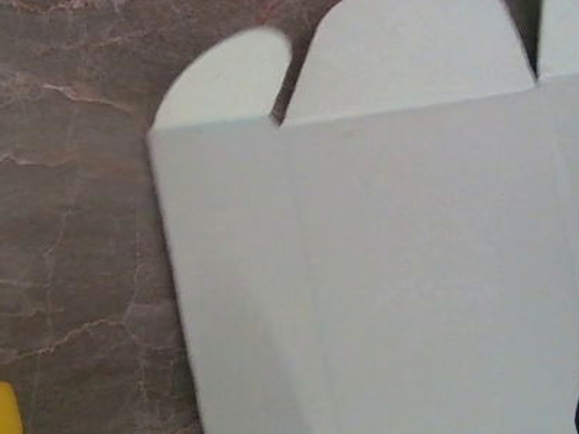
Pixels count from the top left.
How far from the camera would you say the paper box at 441,302 is? Answer in a sentence. Answer: The distance between the lens and the paper box at 441,302 is 19.1 centimetres.
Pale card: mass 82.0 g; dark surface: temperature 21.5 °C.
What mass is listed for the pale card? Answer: The pale card's mass is listed as 82.0 g.
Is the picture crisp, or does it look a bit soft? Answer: It looks a bit soft and slightly blurry.
The spot at 350,84 is how far from the camera? Answer in a sentence. Answer: From where the picture was taken, the spot at 350,84 is about 18.3 centimetres away.
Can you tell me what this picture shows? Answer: A pale, flattened piece of card with fold lines and rounded flaps lies on a dark brown, marble-patterned surface, with a bit of something yellow at the left edge.
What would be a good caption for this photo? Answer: An unfolded pale carton resting on a dark veined surface.
